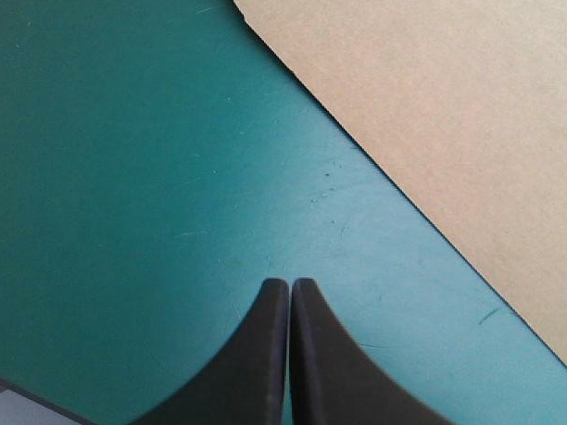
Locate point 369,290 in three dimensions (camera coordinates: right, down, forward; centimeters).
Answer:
(3.9, 3.5, 20.8)

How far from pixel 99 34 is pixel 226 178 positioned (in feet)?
0.404

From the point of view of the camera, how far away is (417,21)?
0.783 feet

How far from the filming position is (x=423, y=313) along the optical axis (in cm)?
20.3

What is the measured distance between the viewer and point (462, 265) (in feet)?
0.676

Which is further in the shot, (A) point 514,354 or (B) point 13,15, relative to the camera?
(B) point 13,15

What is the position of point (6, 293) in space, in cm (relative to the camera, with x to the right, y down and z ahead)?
(-13.7, 4.0, 23.0)

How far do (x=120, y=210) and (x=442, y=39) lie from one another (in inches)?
7.35

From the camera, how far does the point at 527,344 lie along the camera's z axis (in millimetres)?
194

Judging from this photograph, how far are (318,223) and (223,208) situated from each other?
0.156 ft

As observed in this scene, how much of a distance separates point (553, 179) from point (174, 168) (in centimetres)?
18.1

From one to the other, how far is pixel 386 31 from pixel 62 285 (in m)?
0.210

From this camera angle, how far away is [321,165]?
0.227m

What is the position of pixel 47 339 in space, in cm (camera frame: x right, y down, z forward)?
(-11.1, 6.0, 22.1)

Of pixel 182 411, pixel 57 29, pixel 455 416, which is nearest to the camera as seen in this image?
pixel 182 411

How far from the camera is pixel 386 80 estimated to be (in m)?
0.232

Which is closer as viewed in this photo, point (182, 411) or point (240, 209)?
point (182, 411)

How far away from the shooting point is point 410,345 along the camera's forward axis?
0.656 feet

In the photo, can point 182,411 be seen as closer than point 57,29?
Yes

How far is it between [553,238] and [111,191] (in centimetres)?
21.0

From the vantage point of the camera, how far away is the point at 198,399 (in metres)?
0.069

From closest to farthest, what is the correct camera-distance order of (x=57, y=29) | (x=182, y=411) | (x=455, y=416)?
(x=182, y=411), (x=455, y=416), (x=57, y=29)

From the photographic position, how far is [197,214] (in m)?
0.227
